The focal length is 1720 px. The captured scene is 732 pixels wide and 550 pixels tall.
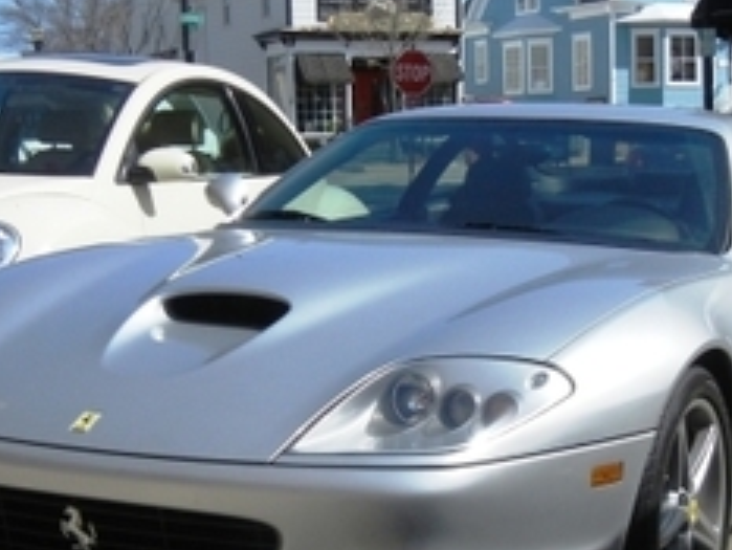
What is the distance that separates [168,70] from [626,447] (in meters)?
4.54

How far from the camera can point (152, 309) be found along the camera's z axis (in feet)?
13.5

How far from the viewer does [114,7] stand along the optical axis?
186ft

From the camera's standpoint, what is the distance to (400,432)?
11.6 feet

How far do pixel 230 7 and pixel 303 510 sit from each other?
5637cm

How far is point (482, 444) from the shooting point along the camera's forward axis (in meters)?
3.51

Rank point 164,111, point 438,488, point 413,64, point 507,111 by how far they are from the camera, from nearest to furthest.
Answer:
point 438,488 → point 507,111 → point 164,111 → point 413,64

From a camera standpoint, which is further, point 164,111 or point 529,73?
point 529,73

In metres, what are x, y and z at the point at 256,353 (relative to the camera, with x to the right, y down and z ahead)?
(-0.24, 0.17, 3.81)

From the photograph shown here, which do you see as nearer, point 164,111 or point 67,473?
point 67,473

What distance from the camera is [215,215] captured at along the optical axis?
7.96 metres

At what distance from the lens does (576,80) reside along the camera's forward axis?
160 ft

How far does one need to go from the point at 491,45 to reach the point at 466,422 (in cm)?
5067

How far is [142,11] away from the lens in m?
66.2

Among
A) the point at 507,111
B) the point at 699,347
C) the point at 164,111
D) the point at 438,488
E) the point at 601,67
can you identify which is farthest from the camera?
the point at 601,67

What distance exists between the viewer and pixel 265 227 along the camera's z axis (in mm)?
5109

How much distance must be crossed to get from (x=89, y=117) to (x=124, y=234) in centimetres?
72

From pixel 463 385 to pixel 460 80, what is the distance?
5045cm

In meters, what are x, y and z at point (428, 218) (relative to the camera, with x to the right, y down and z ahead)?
(0.18, -0.17, 5.04)

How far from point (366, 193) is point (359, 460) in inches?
76.2

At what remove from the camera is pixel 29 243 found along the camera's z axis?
6.77 m

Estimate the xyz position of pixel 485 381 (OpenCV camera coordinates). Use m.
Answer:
(0.25, 0.22, 3.63)

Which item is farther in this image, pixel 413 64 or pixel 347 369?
pixel 413 64
